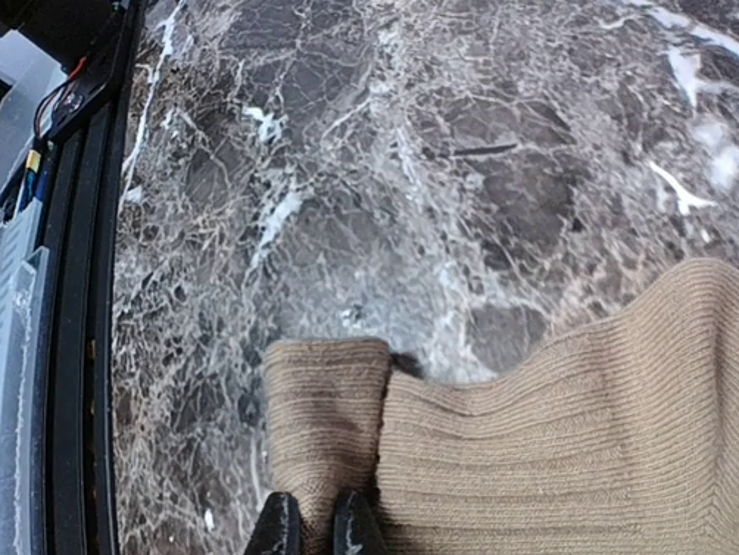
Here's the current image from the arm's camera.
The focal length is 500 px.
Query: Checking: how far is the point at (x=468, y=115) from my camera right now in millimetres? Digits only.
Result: 132
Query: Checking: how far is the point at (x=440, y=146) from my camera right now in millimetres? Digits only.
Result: 132
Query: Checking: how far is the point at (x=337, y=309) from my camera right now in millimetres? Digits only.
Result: 127
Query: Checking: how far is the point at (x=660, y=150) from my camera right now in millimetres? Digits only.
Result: 101
